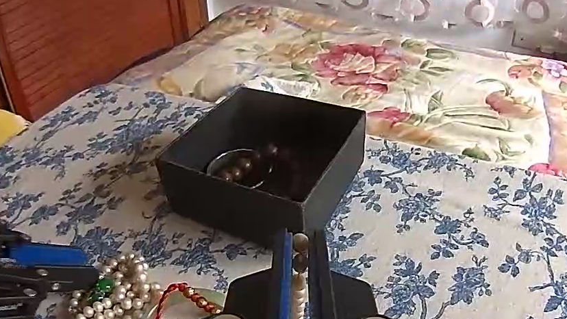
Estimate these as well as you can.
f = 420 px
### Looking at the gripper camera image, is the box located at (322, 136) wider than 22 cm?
No.

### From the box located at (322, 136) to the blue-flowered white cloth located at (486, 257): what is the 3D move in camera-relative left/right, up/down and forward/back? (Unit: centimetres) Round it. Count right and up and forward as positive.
[12, -9, -9]

